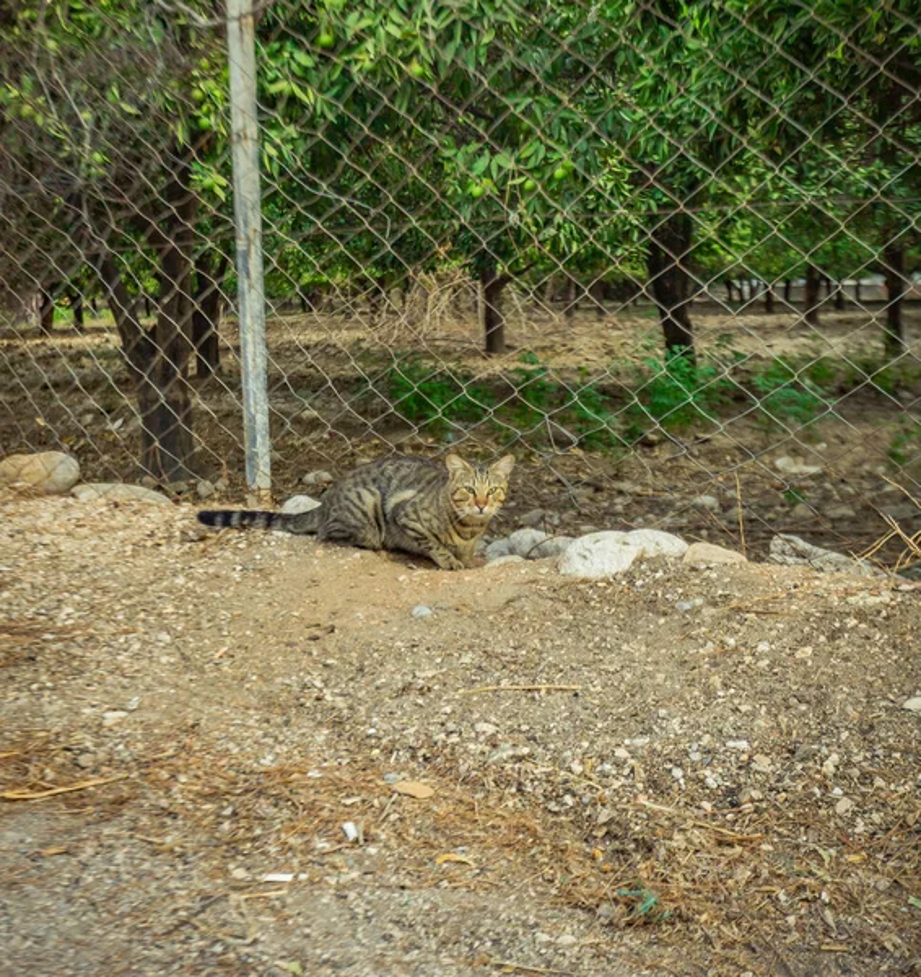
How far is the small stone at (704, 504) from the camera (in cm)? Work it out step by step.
Edges: (691, 501), (720, 507)
True span: about 15.0 cm
Apparent span = sqrt((720 - 691)^2 + (507 - 501)^2) = 30 px
Focal length: about 1090 px
Depth = focal length * true span / apparent span = 1090 * 15.0 / 30 = 545.0 cm
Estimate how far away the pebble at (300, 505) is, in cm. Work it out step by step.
Edges: (281, 505), (320, 505)
True span: about 16.8 cm
Apparent span = 320 - 281 = 39 px
Depth = focal length * true span / apparent span = 1090 * 16.8 / 39 = 469.5 cm
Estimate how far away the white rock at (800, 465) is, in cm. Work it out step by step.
Edges: (773, 463), (822, 470)
True span: about 30.2 cm
Apparent span = sqrt((822 - 773)^2 + (470 - 463)^2) = 49 px
Depth = focal length * true span / apparent span = 1090 * 30.2 / 49 = 671.8 cm
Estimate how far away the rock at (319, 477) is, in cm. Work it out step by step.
Edges: (300, 478), (334, 479)
True span: about 19.4 cm
Apparent span = sqrt((334 - 300)^2 + (479 - 478)^2) = 34 px
Depth = focal length * true span / apparent span = 1090 * 19.4 / 34 = 621.9 cm
